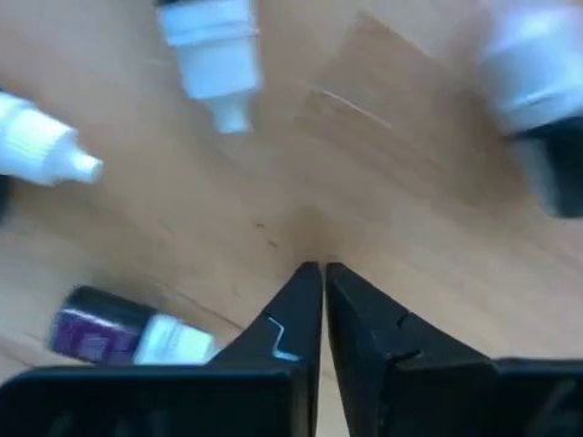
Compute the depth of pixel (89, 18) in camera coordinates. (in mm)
About 87 mm from the camera.
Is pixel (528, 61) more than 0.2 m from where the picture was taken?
No
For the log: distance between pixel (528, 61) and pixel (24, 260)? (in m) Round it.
Roughly 0.14 m.
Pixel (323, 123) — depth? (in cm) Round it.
Around 9 cm.
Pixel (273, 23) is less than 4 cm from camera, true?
No
